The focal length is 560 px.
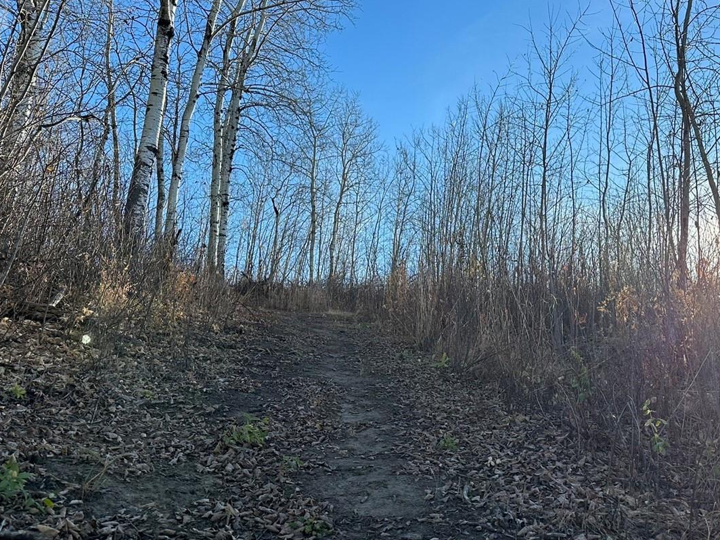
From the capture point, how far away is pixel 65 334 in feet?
16.6

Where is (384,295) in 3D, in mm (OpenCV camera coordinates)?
(672, 655, 14107)

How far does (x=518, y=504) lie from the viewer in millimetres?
3021

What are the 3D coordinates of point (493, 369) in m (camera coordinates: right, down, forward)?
(1.48, 1.09, 5.95)

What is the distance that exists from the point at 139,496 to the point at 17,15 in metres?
2.69

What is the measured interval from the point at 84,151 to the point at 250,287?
375 inches

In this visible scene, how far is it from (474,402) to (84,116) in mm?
4093

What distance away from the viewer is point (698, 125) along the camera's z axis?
4658 millimetres

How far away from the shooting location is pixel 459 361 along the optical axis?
6974 mm

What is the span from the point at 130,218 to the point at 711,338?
6.25 m

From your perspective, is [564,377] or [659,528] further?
[564,377]

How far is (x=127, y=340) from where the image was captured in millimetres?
5746

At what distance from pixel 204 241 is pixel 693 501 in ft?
30.5

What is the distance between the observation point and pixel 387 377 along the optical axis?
6758 millimetres

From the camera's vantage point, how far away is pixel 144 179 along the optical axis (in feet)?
24.1

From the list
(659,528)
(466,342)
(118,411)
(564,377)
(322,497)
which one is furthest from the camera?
(466,342)

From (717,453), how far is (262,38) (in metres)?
12.0

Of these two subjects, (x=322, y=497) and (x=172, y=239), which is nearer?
(x=322, y=497)

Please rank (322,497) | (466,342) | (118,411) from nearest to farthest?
1. (322,497)
2. (118,411)
3. (466,342)

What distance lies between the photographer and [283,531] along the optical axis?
2.69 m

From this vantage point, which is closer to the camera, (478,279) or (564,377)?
(564,377)

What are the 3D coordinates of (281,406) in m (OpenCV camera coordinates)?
(-0.67, 1.20, 4.95)

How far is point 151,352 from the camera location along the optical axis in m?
5.72
